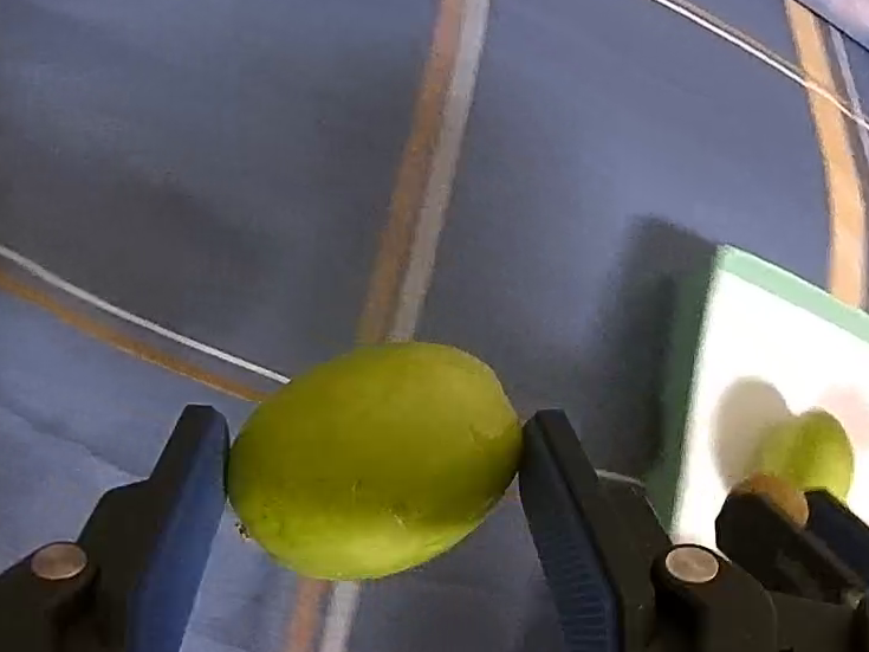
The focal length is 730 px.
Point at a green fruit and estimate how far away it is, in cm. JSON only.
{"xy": [383, 452], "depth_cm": 11.1}
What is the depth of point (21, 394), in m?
0.180
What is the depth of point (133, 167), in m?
0.214
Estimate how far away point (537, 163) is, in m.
0.256
